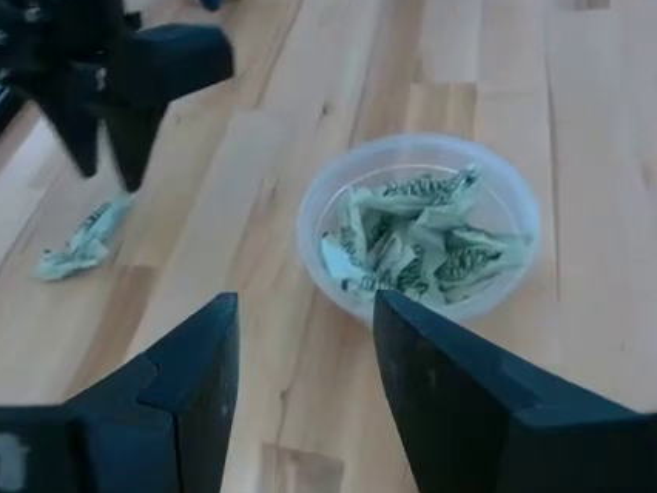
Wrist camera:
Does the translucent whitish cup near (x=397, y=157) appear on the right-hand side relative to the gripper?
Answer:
yes
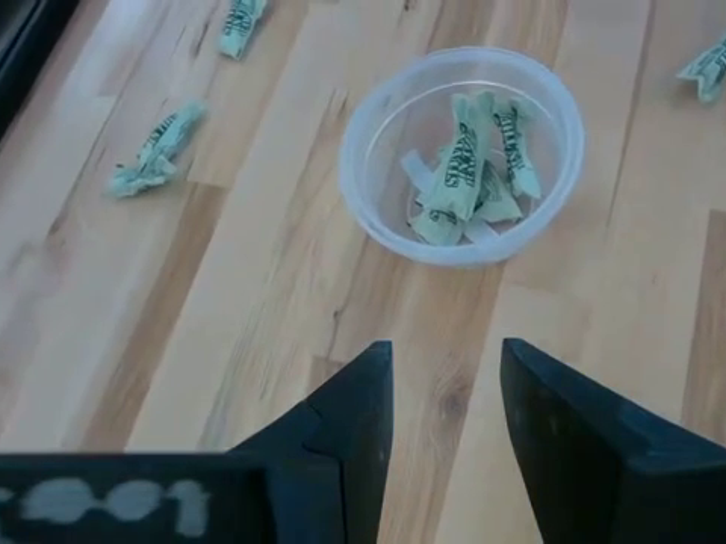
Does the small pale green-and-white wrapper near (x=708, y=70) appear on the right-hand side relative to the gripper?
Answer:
yes
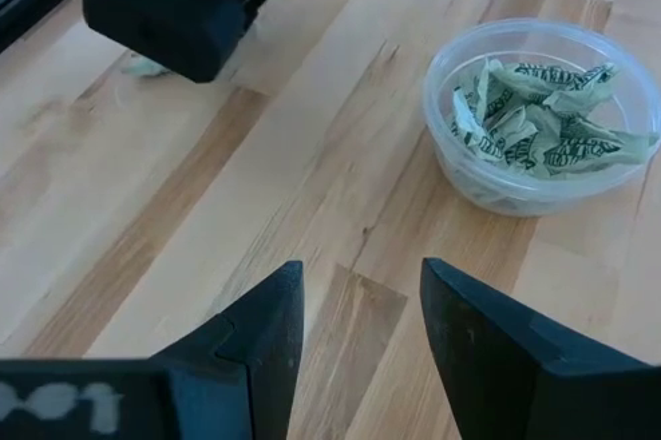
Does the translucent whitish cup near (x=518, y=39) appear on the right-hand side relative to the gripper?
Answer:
yes
